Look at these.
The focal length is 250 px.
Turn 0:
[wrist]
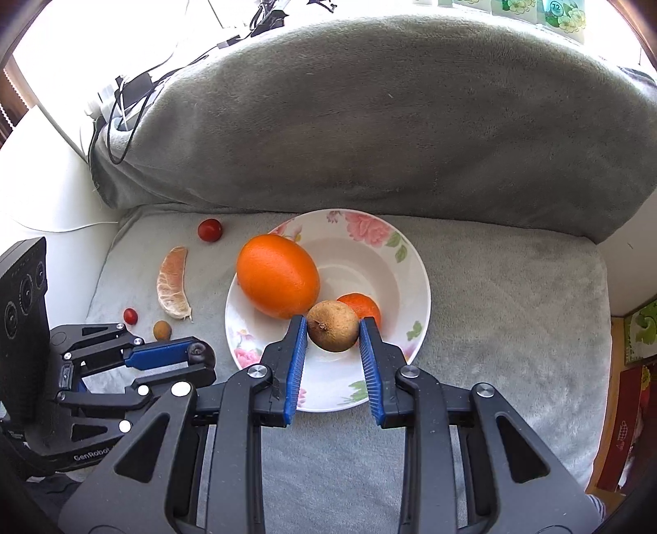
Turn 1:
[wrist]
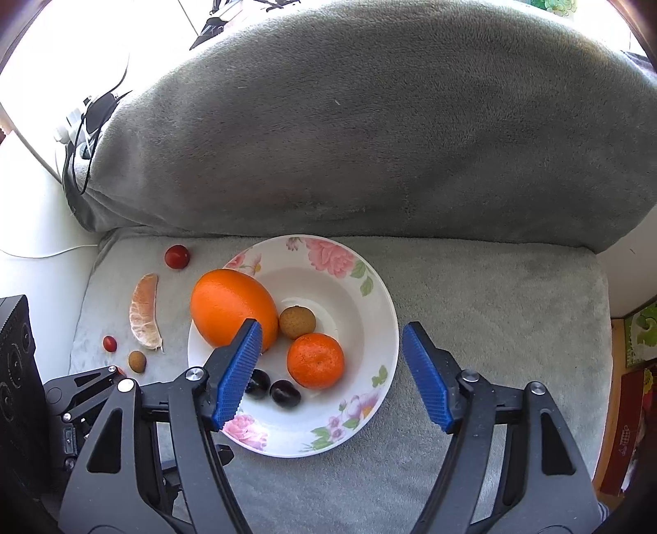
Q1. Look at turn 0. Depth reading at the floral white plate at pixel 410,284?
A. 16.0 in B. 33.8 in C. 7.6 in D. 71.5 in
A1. C. 7.6 in

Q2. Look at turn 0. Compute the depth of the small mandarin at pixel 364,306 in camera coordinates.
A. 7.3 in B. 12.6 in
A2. A. 7.3 in

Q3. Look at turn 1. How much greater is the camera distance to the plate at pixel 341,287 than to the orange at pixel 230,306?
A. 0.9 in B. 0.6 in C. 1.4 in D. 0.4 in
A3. C. 1.4 in

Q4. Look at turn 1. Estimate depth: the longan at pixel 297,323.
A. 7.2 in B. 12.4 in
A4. A. 7.2 in

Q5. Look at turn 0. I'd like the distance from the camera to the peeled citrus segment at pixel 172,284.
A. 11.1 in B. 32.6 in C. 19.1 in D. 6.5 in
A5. A. 11.1 in

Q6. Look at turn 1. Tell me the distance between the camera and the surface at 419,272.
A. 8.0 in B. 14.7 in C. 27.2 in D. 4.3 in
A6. A. 8.0 in

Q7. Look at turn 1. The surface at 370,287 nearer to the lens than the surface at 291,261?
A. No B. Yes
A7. B. Yes

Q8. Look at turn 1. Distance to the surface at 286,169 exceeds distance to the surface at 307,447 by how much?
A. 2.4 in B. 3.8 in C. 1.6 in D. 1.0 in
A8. C. 1.6 in

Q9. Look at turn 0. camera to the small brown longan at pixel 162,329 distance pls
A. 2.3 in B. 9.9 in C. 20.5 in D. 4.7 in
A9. B. 9.9 in

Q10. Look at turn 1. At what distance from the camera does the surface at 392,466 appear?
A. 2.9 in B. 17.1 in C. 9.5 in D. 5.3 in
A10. D. 5.3 in

